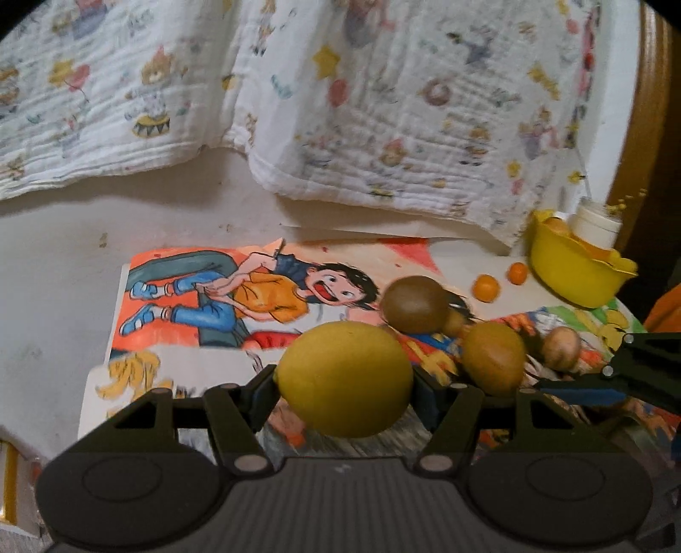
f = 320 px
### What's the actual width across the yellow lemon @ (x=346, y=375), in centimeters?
5.7 cm.

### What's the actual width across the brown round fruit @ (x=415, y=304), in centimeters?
6.5 cm.

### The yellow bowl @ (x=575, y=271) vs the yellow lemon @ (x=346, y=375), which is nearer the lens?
The yellow lemon.

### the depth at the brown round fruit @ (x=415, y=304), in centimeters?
28.1 cm.

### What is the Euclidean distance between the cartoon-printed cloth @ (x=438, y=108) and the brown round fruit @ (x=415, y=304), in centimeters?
22.5 cm.

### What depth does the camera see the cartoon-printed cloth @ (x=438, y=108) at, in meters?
0.302 m.

